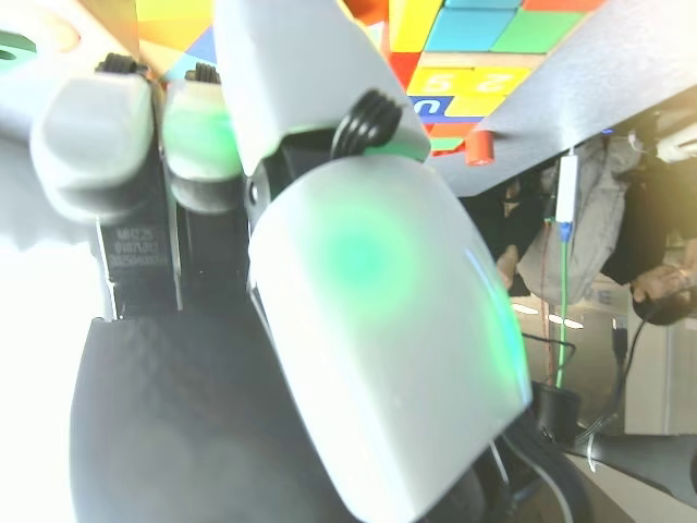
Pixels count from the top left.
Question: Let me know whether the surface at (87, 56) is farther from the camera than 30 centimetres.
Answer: no

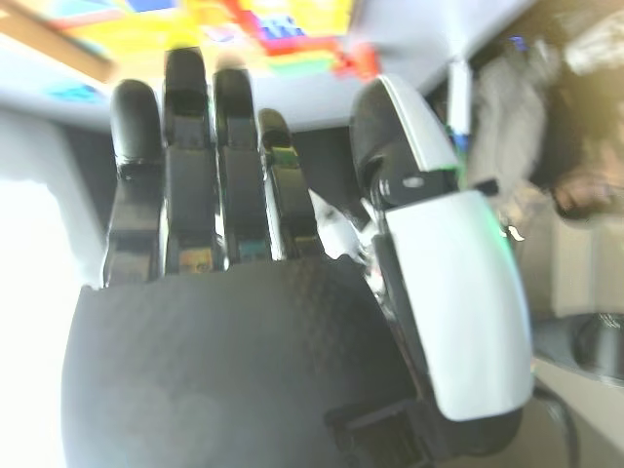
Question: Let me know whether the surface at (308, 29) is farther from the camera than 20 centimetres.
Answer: yes

